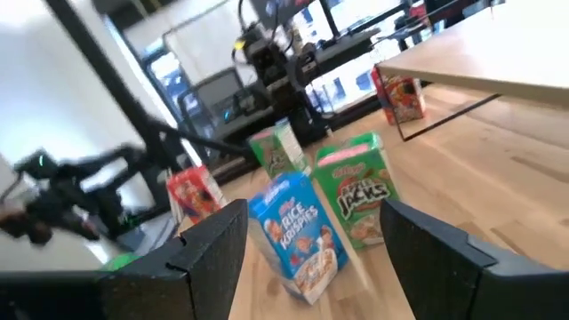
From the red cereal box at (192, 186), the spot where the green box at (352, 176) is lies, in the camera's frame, 25 cm right, 3 cm up and 25 cm back.
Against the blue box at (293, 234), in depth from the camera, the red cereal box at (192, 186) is farther.
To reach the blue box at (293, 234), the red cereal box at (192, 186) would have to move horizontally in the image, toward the right.
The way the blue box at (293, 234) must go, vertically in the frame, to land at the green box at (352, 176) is up.
